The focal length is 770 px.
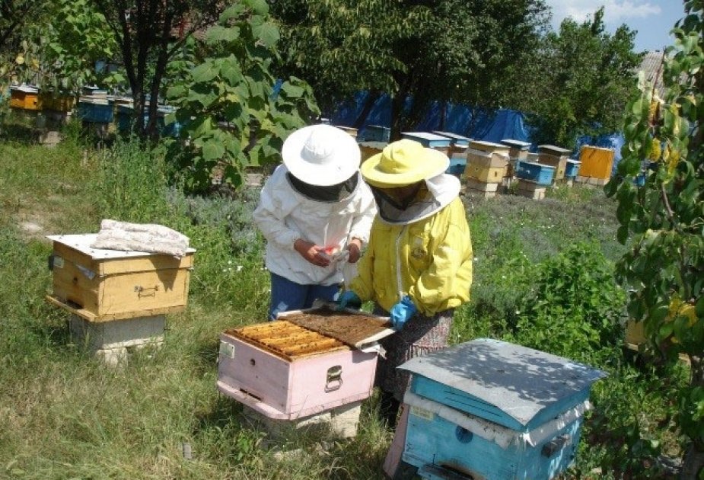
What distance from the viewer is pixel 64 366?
151 inches

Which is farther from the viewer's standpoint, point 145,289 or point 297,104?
point 297,104

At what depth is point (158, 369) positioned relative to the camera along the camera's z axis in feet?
13.3

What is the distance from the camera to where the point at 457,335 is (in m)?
4.82

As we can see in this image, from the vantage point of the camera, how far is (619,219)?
2309mm

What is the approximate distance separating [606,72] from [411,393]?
776 inches

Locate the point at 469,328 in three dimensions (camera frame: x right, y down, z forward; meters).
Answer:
(0.77, 0.58, 5.04)

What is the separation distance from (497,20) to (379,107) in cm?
448

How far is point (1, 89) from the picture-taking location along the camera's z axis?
9211mm

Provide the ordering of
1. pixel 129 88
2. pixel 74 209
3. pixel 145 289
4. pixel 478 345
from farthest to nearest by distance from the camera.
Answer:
pixel 129 88, pixel 74 209, pixel 145 289, pixel 478 345

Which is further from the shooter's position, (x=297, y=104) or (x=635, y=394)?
(x=297, y=104)

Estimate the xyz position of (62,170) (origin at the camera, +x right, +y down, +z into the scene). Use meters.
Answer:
(-3.26, -0.79, 8.63)

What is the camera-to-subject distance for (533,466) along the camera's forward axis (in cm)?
274

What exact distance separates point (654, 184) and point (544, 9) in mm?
16785

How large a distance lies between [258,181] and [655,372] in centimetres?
478

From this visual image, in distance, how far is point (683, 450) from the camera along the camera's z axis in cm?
271

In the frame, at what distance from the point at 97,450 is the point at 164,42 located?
25.0ft

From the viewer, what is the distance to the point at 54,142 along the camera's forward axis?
10.3m

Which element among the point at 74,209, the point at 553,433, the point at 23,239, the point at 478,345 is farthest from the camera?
the point at 74,209

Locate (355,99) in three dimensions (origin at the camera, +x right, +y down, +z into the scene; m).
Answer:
(0.10, -3.75, 20.44)

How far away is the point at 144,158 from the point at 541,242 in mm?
4157

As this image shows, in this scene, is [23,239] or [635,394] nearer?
[635,394]

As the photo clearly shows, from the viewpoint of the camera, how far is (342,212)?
3900 mm
